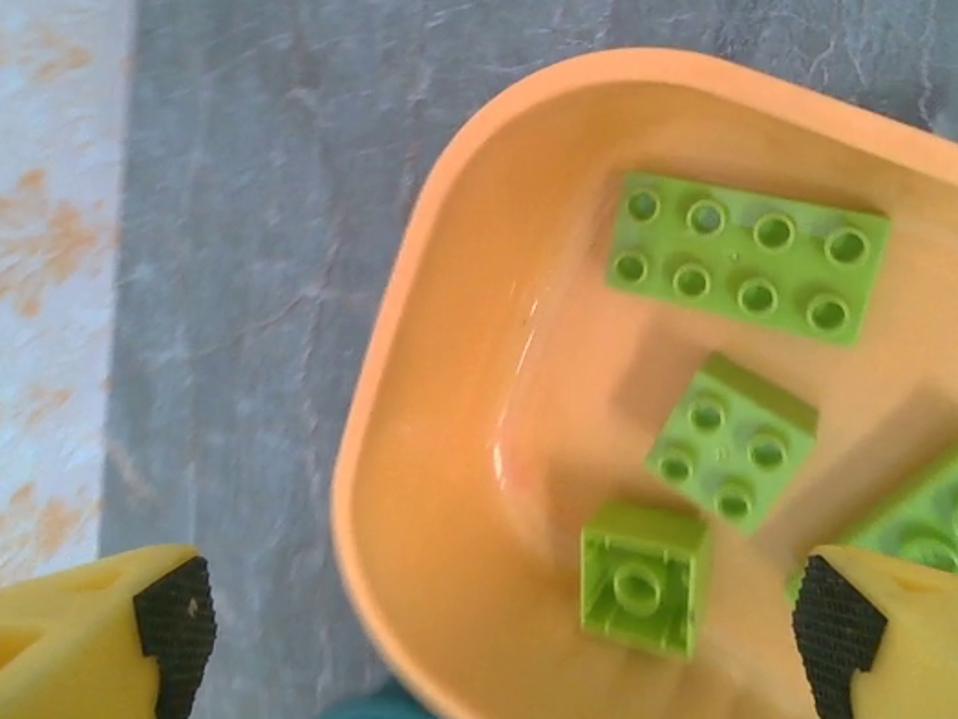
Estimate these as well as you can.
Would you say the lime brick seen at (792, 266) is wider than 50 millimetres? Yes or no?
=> No
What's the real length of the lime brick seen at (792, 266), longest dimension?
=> 61 millimetres
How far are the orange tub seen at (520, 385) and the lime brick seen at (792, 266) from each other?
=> 85 millimetres
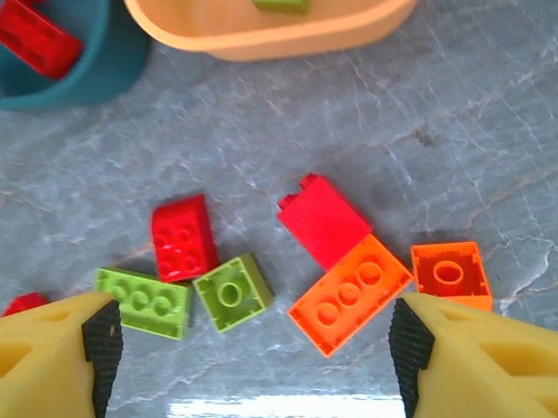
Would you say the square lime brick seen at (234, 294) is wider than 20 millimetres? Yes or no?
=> Yes
